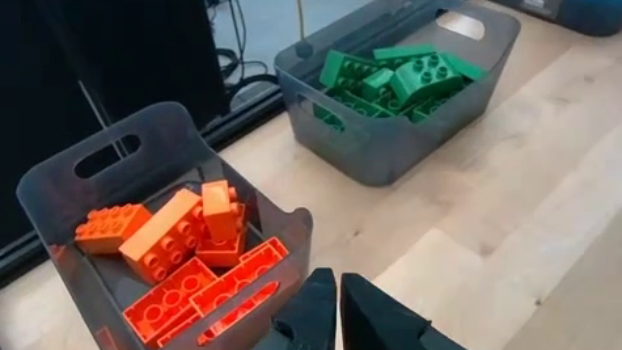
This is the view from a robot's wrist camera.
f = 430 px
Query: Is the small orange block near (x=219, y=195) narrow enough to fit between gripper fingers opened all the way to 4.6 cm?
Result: yes
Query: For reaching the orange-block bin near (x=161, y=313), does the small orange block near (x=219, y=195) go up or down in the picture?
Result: down
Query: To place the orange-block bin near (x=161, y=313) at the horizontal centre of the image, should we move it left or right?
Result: right
